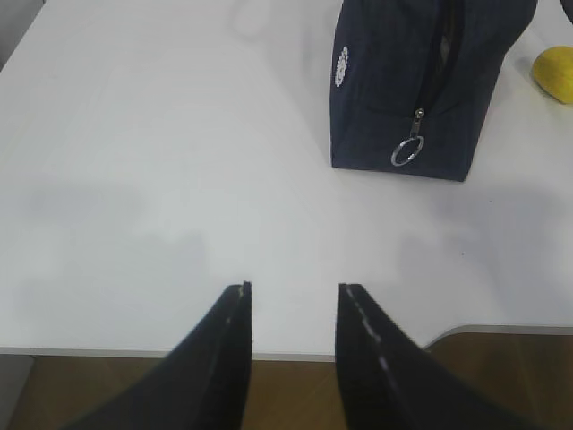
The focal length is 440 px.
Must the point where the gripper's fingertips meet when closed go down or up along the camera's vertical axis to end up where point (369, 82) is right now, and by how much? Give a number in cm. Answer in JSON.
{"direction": "up", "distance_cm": 10.4}

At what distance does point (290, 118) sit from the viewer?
0.370 m

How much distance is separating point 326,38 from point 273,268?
0.799ft

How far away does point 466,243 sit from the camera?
0.309 meters

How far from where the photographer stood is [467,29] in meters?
0.226

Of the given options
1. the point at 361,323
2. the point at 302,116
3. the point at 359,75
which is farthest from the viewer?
the point at 302,116

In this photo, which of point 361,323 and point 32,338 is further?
point 32,338

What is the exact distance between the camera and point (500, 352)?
279 millimetres

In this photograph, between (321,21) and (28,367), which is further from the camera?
(321,21)

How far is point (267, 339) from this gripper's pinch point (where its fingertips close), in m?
0.160

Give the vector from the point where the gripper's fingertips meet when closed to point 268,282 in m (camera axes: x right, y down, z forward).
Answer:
(-0.015, 0.019, 0.171)

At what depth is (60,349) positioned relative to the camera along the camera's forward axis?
27.2 cm

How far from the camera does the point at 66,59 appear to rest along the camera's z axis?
421 millimetres

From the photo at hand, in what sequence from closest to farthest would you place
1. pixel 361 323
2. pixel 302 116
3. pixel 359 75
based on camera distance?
pixel 361 323 → pixel 359 75 → pixel 302 116

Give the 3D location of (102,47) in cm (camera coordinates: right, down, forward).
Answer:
(-17.8, -14.8, 42.9)

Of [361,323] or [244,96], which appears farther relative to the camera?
[244,96]

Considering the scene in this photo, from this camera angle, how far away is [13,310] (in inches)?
11.34

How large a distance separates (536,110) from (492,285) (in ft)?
0.577

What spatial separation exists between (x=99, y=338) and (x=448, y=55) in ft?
0.858

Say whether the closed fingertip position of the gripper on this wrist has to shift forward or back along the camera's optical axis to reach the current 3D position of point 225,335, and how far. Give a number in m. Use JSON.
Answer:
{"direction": "back", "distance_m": 0.031}

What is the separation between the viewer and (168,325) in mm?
278

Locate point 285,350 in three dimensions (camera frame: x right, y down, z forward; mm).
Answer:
(-1, 91, 267)

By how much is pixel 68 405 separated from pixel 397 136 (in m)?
0.258

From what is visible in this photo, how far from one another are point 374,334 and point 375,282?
8.18 inches

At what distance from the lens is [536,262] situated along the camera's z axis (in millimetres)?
303

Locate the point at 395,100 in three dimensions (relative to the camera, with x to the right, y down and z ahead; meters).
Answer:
(0.064, -0.059, 0.260)

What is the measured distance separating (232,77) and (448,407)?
370 mm
